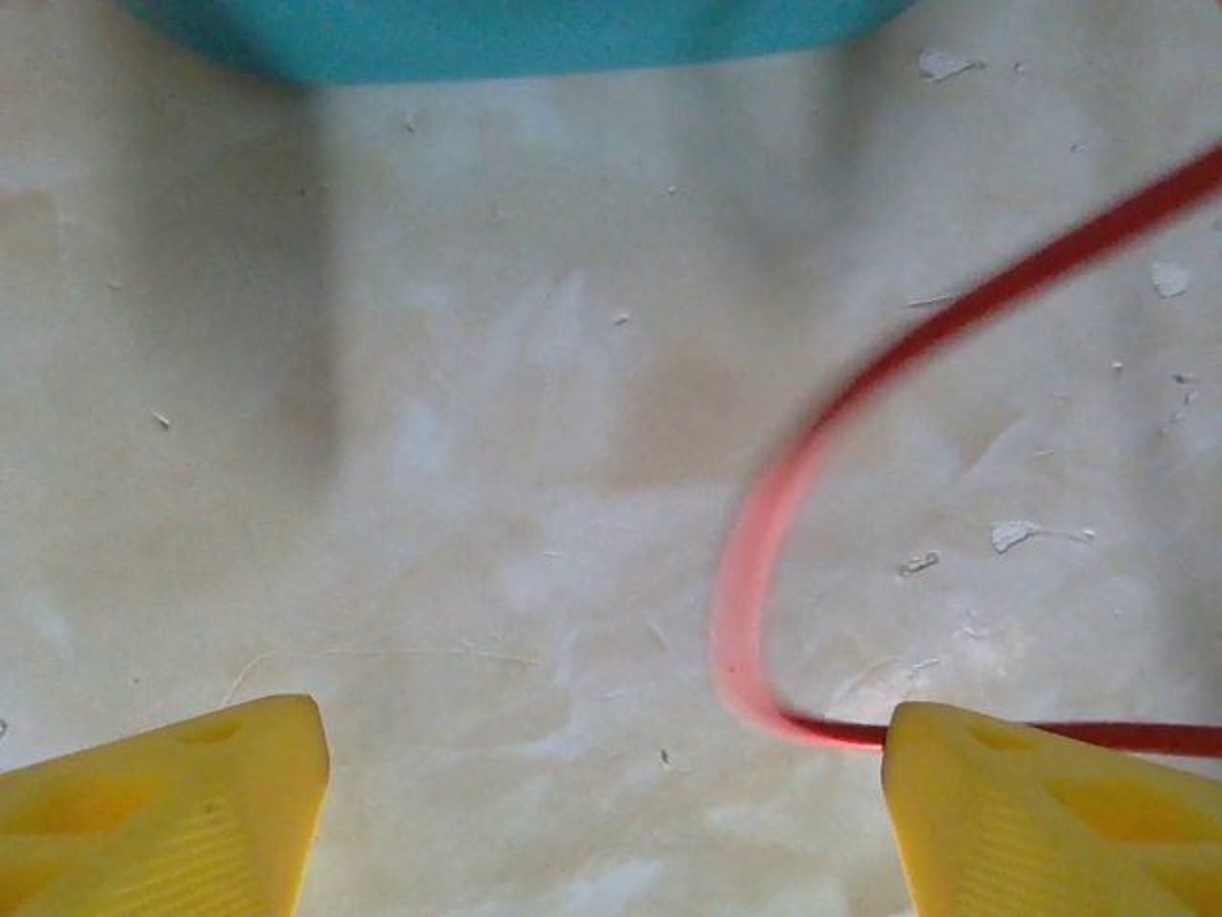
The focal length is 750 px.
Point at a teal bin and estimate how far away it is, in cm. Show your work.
Pixel: (291, 39)
Edge pixels: (182, 42), (837, 42)
Size in the image = 837 - 182 = 655 px
True size ≈ 10.4 cm
Distance = focal length * true size / size in the image = 750 * 10.4 / 655 = 11.9 cm
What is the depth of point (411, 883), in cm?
10.5
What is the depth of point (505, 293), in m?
0.115
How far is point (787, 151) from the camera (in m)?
0.123
